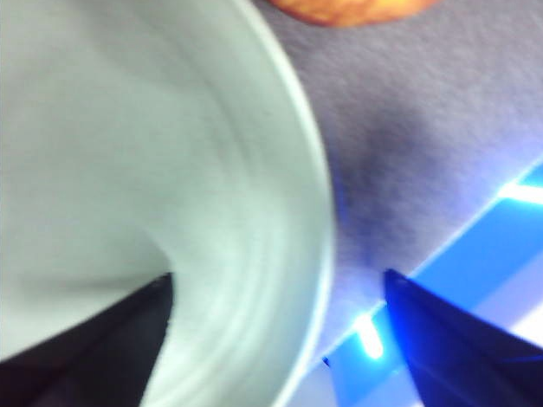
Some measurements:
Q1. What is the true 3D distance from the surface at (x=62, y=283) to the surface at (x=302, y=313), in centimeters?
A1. Approximately 8.2 centimeters

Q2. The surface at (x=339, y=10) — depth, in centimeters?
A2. Approximately 10.6 centimeters

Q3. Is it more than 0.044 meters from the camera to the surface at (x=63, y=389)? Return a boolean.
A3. True

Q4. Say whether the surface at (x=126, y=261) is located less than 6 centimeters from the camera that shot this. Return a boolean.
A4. False

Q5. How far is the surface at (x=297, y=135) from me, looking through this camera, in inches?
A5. Approximately 4.6 inches

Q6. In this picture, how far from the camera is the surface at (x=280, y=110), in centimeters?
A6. Approximately 11.8 centimeters

